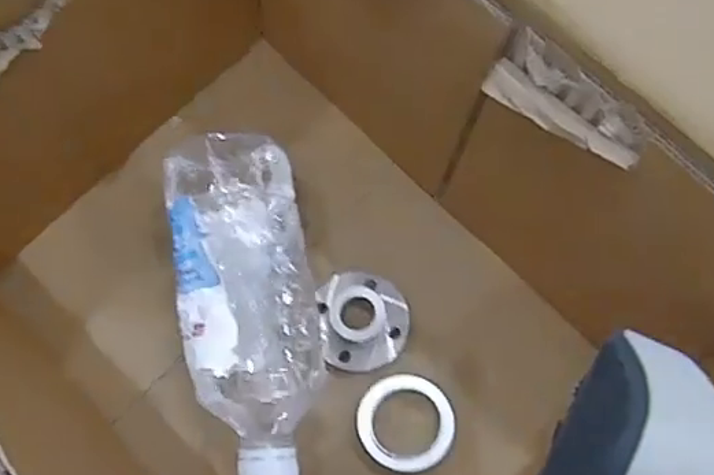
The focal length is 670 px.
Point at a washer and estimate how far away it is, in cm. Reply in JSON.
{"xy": [406, 425], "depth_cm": 35.5}
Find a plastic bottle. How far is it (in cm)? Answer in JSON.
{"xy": [245, 305], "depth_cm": 32.4}
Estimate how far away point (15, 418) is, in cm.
26.2
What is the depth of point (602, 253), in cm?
28.9
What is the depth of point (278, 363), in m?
0.326
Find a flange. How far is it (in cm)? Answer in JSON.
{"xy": [361, 321], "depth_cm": 36.4}
